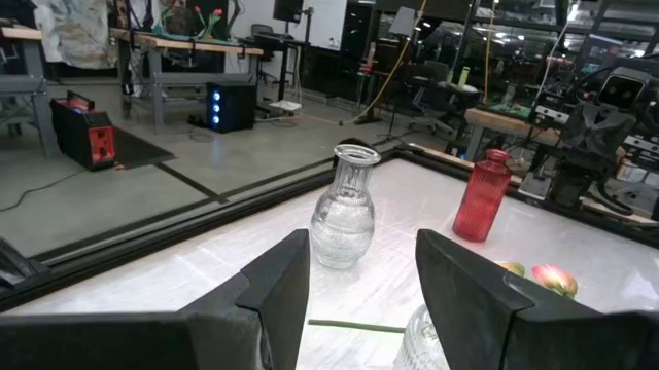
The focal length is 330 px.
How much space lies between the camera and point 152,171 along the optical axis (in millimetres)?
2364

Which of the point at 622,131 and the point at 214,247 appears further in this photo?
the point at 622,131

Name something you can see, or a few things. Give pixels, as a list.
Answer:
- clear vase (345, 206)

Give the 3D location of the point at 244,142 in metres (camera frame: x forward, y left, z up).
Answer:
(3.223, 0.853, 0.445)

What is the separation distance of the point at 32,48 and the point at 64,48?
244.1 centimetres

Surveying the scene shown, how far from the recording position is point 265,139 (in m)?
3.42

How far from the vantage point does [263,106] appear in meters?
4.08

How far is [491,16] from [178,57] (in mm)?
3664

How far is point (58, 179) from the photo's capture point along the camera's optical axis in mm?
2051

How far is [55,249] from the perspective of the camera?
1.51 metres

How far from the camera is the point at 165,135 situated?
3033mm

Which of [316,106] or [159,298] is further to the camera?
[316,106]

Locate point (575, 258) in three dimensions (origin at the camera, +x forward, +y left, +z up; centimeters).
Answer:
(49.5, -36.3, -10.5)

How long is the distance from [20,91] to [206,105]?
145.5 centimetres

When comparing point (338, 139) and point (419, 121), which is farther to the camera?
point (419, 121)

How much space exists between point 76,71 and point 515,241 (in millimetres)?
5348

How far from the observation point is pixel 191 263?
1.134 feet

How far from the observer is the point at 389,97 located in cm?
466.6
